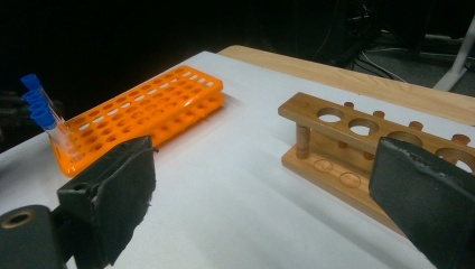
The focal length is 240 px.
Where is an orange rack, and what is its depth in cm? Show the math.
Pixel: (160, 107)
Opposite edges: (57, 160), (219, 80)
Span in pixels = √((219 - 57)² + (160 - 80)²) = 181 px
Actual span ≈ 24.1 cm
Depth = focal length · actual span / span in pixels = 240 · 24.1 / 181 = 32.0 cm
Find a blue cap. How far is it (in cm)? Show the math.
Pixel: (42, 116)
Opposite edges: (37, 110), (53, 127)
Span in pixels = √((53 - 37)² + (127 - 110)²) = 23 px
Actual span ≈ 2.3 cm
Depth = focal length · actual span / span in pixels = 240 · 2.3 / 23 = 24.0 cm
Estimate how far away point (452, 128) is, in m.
0.289
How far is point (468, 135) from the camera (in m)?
0.277
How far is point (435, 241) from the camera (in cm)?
6.5
